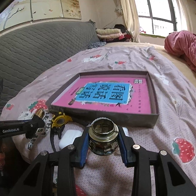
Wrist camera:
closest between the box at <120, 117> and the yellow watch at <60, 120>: box
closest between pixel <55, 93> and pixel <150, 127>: pixel <150, 127>
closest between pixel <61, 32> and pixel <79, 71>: pixel <79, 71>
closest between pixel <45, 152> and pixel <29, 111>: pixel <45, 152>
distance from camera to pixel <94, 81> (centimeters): 37
